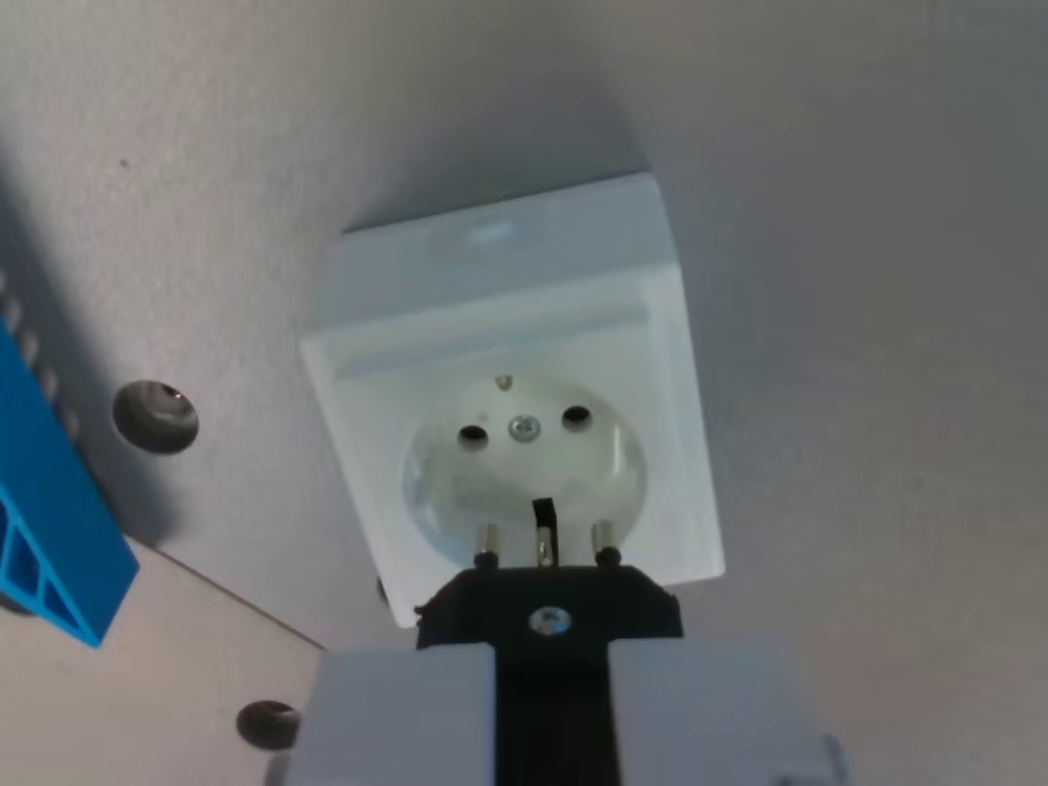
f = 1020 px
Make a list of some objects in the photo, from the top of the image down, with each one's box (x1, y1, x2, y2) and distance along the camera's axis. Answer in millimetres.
1. white power socket: [301, 175, 724, 627]; 156 mm
2. blue plastic part: [0, 328, 139, 647]; 199 mm

